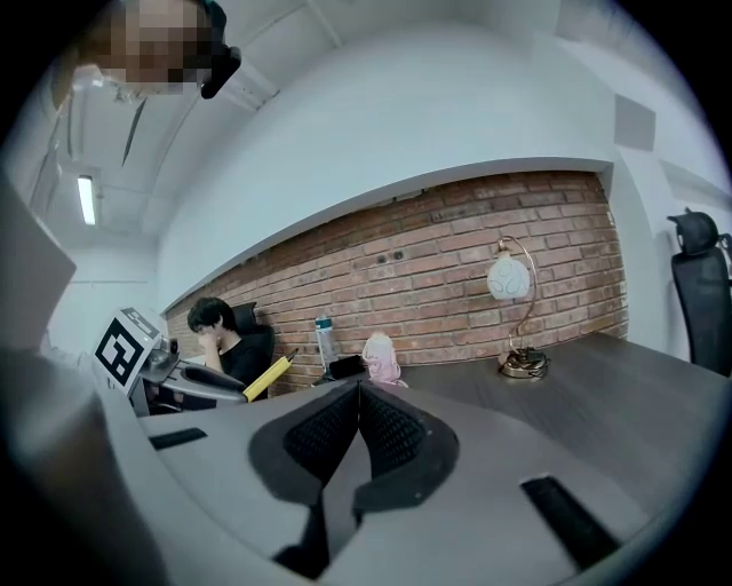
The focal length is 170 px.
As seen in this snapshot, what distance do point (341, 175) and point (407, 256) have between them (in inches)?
16.28

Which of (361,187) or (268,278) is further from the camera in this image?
(268,278)

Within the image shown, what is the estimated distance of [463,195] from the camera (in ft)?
1.83

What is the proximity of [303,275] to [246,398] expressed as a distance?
71.6 centimetres

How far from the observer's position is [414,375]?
56.0 cm

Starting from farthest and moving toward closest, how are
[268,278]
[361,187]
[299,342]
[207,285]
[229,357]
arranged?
[207,285] > [268,278] > [299,342] > [229,357] > [361,187]

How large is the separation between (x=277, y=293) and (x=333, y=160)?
719 mm

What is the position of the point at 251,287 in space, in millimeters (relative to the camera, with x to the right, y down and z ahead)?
(-723, -59, 1004)

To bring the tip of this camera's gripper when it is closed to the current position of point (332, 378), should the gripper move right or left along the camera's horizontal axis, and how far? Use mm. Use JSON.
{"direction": "left", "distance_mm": 115}

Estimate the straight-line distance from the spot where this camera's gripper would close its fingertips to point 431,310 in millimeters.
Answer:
580

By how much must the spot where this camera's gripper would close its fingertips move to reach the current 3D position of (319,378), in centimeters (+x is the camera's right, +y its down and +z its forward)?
(-21.3, 36.0, 71.1)

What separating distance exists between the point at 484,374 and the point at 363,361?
1.521ft

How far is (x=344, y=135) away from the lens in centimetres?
58.0

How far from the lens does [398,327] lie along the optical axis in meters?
0.67

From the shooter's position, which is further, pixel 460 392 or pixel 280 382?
pixel 280 382

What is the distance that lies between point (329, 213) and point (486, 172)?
0.62 meters

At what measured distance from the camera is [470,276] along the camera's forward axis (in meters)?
0.57

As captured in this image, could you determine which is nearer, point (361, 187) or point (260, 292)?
point (361, 187)

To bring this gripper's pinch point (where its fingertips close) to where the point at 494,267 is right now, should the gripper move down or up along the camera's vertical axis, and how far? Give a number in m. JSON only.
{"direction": "up", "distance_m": 0.145}

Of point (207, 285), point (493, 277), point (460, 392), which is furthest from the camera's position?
point (207, 285)

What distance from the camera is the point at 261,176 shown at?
76.9 cm

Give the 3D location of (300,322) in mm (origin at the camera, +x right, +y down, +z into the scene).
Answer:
(-321, 129, 851)

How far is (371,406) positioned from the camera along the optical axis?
0.312 feet

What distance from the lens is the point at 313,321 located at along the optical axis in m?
0.82

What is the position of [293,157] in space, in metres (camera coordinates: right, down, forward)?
(-0.343, -0.688, 0.682)

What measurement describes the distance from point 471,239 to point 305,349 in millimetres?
891

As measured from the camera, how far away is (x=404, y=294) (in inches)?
25.95
